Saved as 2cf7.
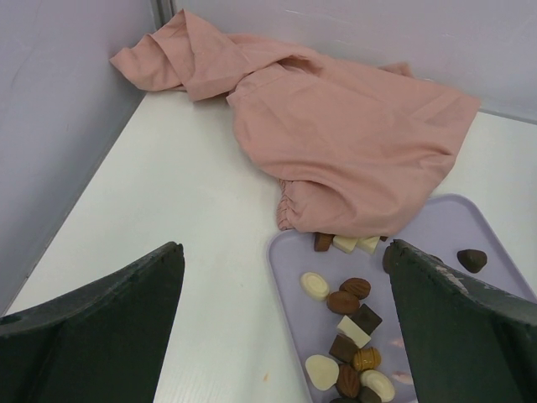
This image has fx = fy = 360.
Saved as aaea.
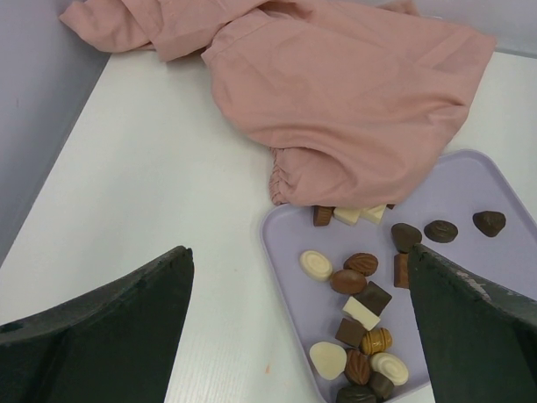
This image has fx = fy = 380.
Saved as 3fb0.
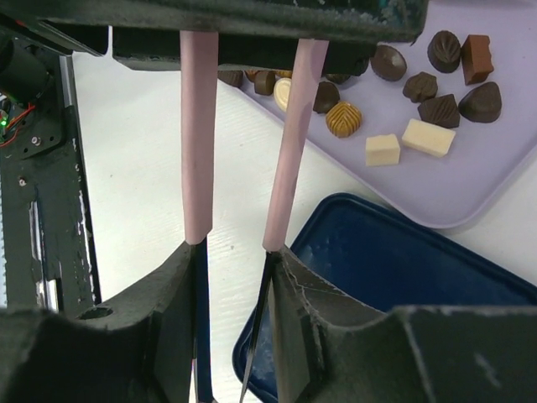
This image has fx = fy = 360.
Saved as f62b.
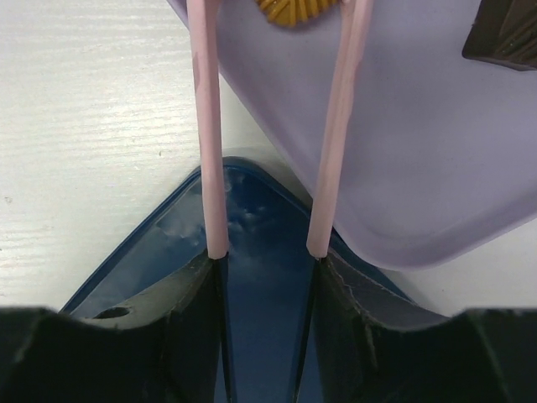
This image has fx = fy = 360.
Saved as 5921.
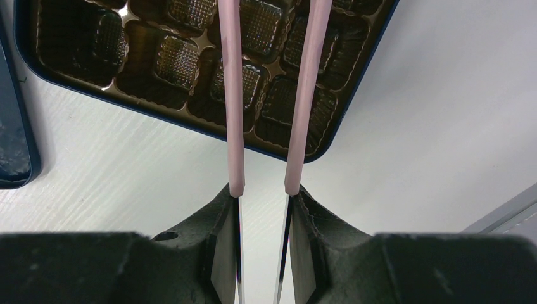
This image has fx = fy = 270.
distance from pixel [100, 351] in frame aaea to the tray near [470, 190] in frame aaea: 45.7 cm
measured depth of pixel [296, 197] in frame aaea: 39.0 cm
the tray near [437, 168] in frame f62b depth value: 15.5 cm
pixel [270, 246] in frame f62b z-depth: 17.4 cm
